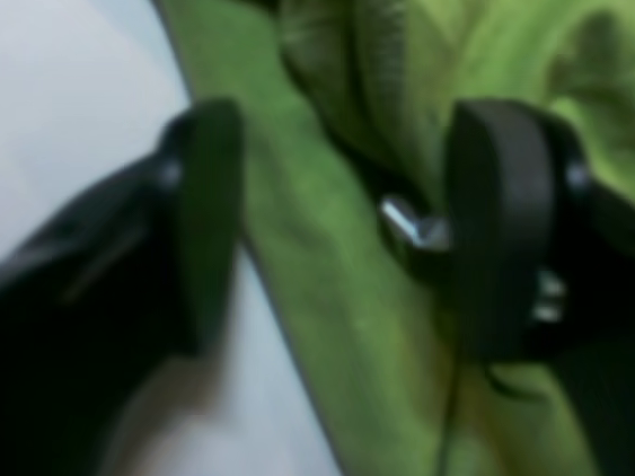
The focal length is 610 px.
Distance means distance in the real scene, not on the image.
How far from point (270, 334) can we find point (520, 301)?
0.184ft

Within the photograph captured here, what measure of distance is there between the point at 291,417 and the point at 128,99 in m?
0.071

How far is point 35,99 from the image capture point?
0.366 ft

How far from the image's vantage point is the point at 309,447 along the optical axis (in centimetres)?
13.0

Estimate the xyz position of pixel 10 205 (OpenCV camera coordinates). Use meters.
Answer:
(-0.054, -0.006, 0.111)

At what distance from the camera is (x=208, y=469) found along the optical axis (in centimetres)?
12.5

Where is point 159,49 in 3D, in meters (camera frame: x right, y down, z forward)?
(-0.031, -0.037, 0.118)

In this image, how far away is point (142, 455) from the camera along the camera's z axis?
121 mm

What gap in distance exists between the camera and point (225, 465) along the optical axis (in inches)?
4.98

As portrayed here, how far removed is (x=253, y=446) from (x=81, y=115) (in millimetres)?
72

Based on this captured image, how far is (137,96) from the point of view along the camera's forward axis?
118mm

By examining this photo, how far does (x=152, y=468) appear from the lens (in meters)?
0.122

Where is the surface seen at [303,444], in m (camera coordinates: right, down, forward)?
(-0.002, 0.042, 0.130)

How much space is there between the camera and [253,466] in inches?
5.05

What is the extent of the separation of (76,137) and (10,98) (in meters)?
0.013

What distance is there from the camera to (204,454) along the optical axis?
125mm
